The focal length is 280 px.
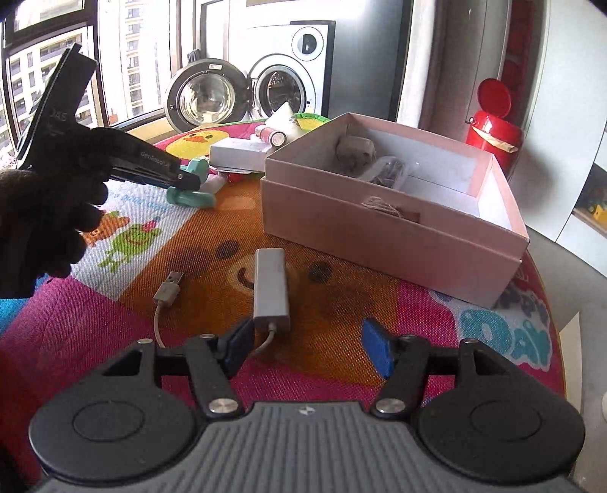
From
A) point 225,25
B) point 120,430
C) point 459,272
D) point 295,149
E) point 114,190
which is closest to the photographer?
point 120,430

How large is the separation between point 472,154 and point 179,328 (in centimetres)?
35.8

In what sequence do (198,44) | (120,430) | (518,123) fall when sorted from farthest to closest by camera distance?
(198,44), (518,123), (120,430)

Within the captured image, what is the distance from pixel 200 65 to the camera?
121.6 centimetres

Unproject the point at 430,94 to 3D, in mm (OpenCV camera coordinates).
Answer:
(547, -722, 1037)

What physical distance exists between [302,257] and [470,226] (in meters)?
0.127

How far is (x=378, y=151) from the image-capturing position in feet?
1.113

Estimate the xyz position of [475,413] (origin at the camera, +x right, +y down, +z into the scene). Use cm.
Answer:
(3.6, 3.4, 4.6)

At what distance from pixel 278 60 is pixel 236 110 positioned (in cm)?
40.5

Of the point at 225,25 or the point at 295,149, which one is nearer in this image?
the point at 295,149

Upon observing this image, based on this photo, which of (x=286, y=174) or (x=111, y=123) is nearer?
(x=286, y=174)

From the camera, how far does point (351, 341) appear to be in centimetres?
16.9

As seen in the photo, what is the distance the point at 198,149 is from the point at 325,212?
0.932 ft

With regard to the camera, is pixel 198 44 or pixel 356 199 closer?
pixel 356 199

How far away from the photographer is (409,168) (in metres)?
0.336

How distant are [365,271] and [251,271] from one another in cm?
8.7

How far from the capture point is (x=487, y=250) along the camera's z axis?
0.536ft

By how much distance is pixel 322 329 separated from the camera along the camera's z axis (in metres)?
0.175

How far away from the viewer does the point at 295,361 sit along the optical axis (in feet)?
0.515

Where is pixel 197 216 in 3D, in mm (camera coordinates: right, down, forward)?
(-108, -38, 258)

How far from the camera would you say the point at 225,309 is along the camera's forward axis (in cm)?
18.2

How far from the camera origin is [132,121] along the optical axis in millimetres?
1670

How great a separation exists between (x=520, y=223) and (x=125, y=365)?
0.248m
